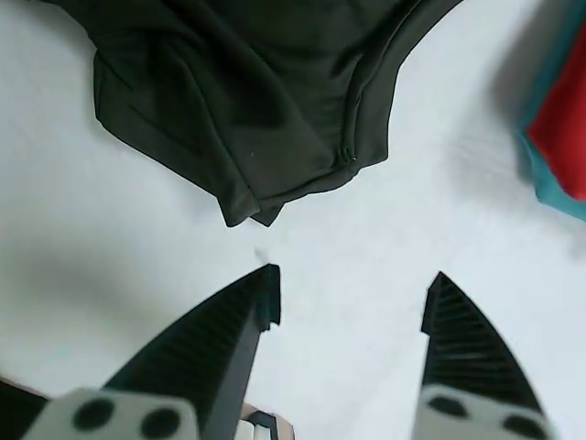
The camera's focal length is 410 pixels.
What's the z-distance of the spot at pixel 9,192 from the camera? (Unit: cm)
About 22.8 centimeters

How much farther from the camera is the spot at pixel 511,273 than the spot at pixel 453,13? (Unit: cm)
About 4.0 centimeters

Distance of the spot at pixel 434,346 from the lens? (Unit: cm)
About 9.5 centimeters

